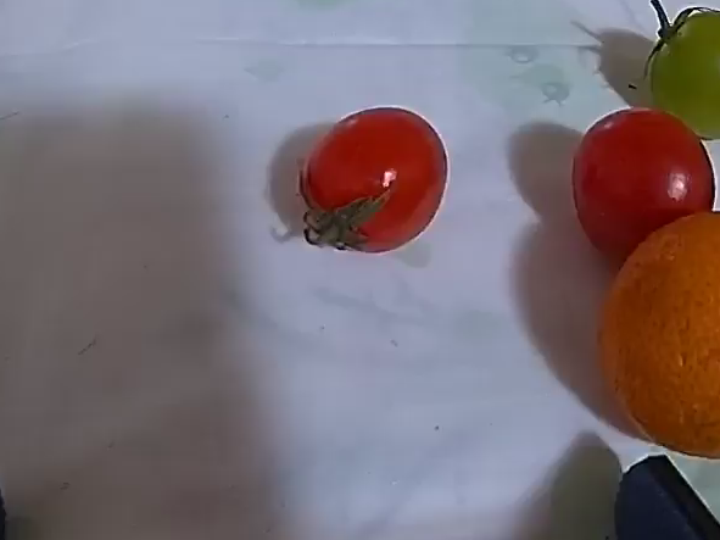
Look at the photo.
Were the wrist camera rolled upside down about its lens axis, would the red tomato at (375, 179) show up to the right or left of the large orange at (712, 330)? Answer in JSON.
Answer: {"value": "right"}
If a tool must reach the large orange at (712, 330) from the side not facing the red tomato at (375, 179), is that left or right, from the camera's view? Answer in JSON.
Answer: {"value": "right"}
